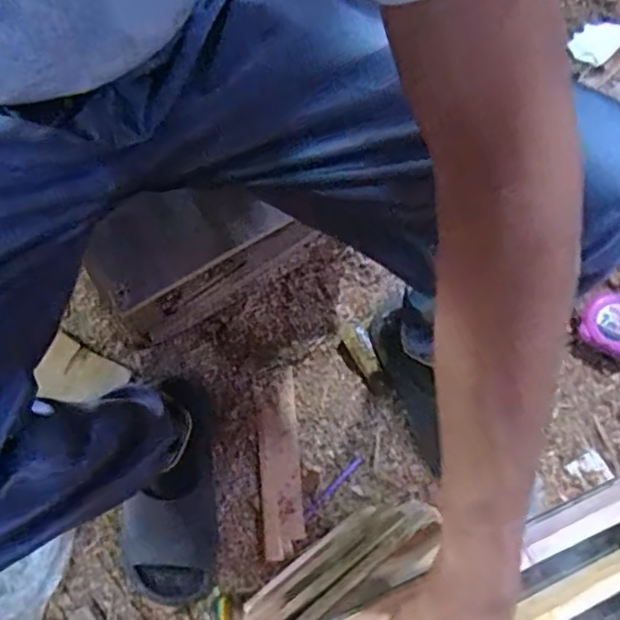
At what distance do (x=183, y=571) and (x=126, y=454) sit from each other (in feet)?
0.669

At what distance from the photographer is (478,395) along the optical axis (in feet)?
0.979

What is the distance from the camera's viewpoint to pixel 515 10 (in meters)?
0.220

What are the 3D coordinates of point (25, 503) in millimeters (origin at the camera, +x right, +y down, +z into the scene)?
(-197, 134, 414)

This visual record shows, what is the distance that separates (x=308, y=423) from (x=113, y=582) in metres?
0.287

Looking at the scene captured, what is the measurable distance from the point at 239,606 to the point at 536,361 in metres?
0.563

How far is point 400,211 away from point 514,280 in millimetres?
131

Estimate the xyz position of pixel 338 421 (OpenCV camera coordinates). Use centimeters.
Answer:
(3.6, 13.9, 74.4)

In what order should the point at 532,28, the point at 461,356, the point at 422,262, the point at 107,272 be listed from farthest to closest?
the point at 107,272 > the point at 422,262 > the point at 461,356 > the point at 532,28

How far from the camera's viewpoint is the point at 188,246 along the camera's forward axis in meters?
0.584

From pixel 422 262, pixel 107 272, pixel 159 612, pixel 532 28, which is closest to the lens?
pixel 532 28

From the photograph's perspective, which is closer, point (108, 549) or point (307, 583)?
point (307, 583)

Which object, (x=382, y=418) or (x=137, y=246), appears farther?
(x=382, y=418)

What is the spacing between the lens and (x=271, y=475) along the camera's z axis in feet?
2.380

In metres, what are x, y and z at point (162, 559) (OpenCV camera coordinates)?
(-0.164, 0.278, 0.662)

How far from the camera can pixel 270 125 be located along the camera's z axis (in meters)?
0.419

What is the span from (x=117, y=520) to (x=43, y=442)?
330 millimetres

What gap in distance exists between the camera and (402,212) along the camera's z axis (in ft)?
1.252

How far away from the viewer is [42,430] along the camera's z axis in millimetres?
429

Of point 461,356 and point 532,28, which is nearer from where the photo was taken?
point 532,28

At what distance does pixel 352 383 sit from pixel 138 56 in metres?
0.504

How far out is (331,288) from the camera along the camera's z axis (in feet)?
2.532

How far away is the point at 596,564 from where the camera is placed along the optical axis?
0.414m
